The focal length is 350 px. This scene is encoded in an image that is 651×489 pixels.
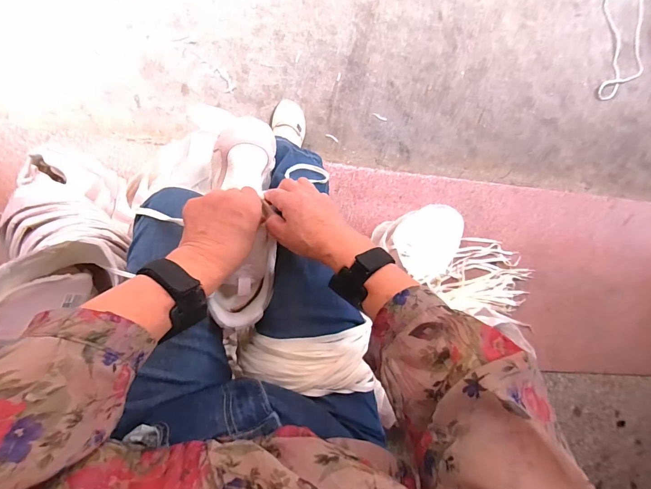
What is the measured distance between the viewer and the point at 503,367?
0.877 feet

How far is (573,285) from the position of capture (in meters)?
1.035

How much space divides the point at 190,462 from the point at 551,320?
1.073 meters

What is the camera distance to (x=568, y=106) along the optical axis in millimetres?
1084

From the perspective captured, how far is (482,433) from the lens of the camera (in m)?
0.245

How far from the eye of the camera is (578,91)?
3.585ft

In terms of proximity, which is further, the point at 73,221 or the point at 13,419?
the point at 73,221

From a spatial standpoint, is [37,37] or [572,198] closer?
[37,37]

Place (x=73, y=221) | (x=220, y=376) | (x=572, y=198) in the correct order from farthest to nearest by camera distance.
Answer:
(x=572, y=198)
(x=73, y=221)
(x=220, y=376)

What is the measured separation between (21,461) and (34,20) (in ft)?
3.604

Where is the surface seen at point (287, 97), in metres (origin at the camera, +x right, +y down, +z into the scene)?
(-0.100, -0.382, 0.914)

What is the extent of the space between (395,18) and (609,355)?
1161 mm

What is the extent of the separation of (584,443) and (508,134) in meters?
0.940

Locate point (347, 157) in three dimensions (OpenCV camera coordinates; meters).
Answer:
(0.058, -0.228, 0.926)

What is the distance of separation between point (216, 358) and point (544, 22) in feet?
4.308

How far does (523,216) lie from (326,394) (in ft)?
2.805

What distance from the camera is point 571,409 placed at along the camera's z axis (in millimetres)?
1036

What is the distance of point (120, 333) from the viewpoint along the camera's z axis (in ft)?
0.823

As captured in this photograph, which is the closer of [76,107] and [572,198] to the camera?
[76,107]

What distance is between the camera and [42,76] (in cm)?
83.6

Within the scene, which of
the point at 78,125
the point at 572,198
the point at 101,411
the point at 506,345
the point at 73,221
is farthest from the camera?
the point at 572,198

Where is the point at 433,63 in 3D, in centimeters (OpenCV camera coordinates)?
(30.3, -50.9, 100.1)

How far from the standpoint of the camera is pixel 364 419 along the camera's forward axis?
16.85 inches
